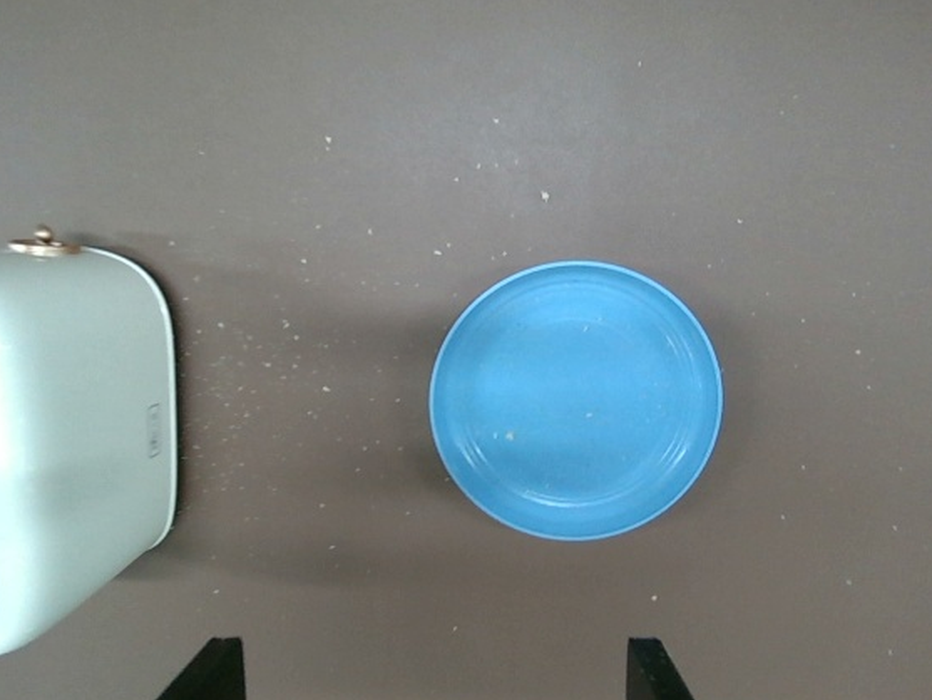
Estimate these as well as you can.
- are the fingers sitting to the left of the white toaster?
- nope
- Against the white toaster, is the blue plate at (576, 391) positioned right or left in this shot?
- right
